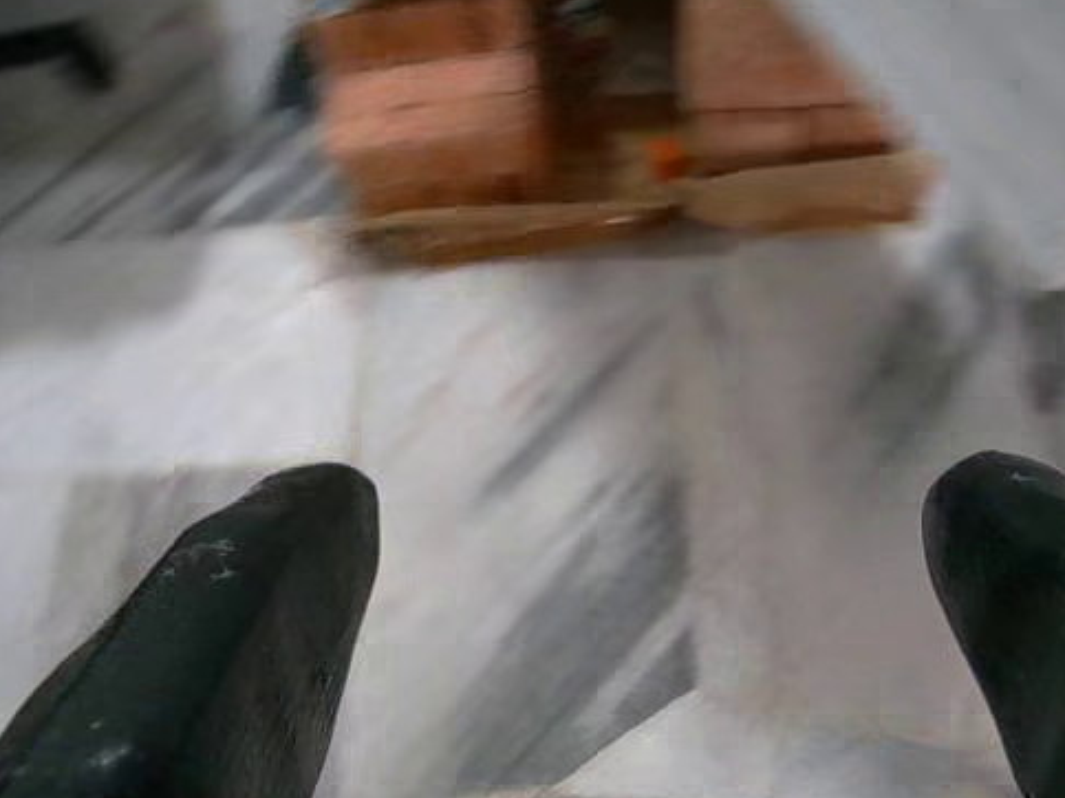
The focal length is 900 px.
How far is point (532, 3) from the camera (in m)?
0.85
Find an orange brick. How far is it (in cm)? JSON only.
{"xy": [733, 142], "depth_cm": 82.0}
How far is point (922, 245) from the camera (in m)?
0.87
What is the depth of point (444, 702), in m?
0.75
